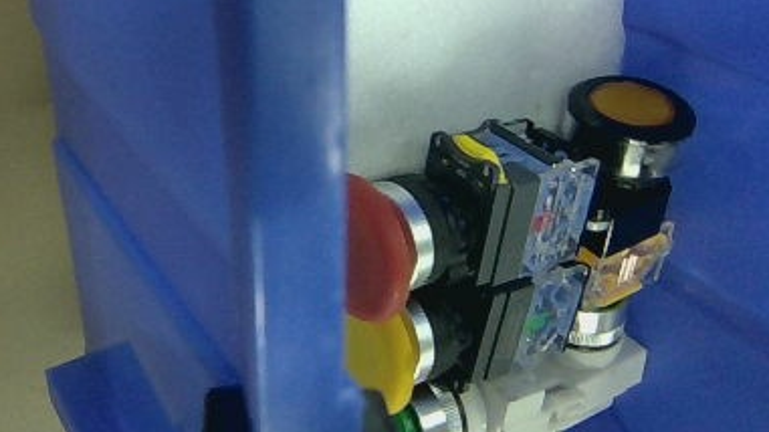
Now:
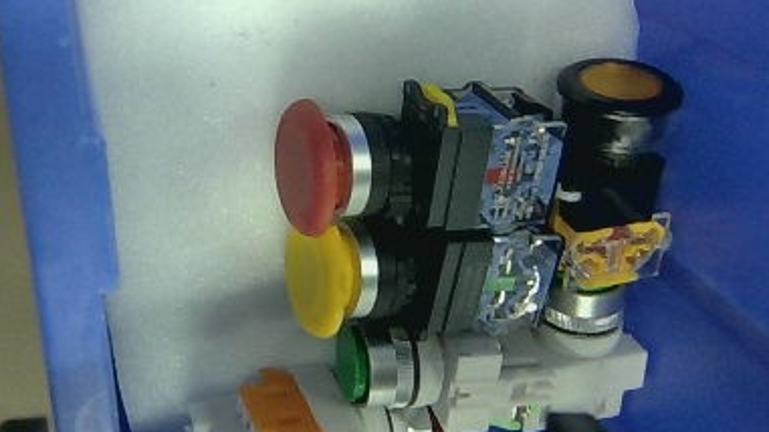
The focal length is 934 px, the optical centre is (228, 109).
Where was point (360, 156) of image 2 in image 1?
moved
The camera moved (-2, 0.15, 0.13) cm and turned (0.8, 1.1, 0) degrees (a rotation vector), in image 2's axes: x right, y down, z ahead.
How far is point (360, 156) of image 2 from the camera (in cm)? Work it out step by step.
In image 1: it moved, so can't triangulate
Estimated depth ≈ 25.8 cm
